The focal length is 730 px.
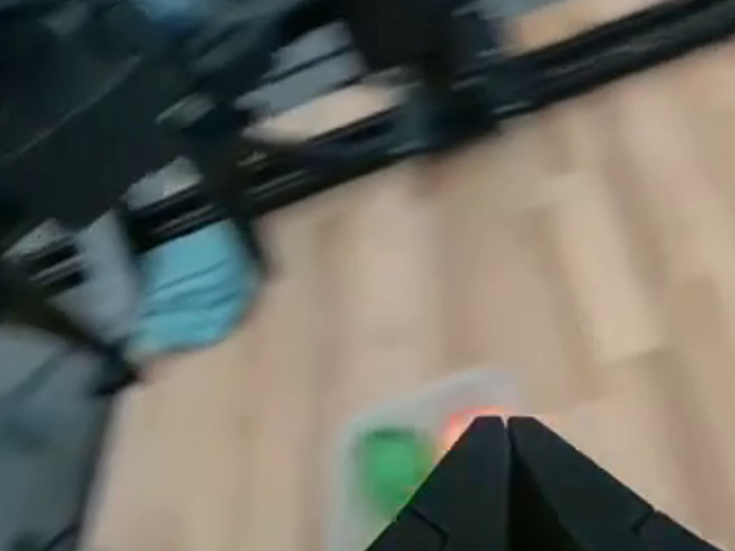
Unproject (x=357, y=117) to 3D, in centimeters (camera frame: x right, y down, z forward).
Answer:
(-0.9, -17.4, 82.9)

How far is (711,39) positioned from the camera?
0.652m

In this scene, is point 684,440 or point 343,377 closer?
point 684,440

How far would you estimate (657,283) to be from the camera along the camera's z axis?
0.506 metres

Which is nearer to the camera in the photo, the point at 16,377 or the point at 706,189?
the point at 706,189

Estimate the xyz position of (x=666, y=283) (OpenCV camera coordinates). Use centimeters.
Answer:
(21.4, 0.5, 50.3)

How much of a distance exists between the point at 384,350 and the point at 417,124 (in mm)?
261

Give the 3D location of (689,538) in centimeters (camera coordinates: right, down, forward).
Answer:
(3.1, 2.5, 6.5)

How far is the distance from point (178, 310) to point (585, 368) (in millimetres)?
396

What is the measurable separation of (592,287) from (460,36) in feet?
0.911

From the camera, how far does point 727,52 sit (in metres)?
0.638

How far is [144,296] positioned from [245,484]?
0.272m

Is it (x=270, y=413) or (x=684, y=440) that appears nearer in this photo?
(x=684, y=440)

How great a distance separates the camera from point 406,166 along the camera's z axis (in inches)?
28.79

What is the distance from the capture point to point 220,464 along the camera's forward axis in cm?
57.6

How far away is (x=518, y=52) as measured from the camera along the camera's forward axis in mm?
758

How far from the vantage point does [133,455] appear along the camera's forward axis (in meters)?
0.627

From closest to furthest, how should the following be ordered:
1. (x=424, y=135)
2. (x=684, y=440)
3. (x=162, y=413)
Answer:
(x=684, y=440) → (x=162, y=413) → (x=424, y=135)

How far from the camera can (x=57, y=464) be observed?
2.025 m

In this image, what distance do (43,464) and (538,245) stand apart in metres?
1.861

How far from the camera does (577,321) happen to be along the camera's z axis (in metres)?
0.515

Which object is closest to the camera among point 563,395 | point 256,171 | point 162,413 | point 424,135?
point 563,395

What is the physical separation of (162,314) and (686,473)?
495 millimetres
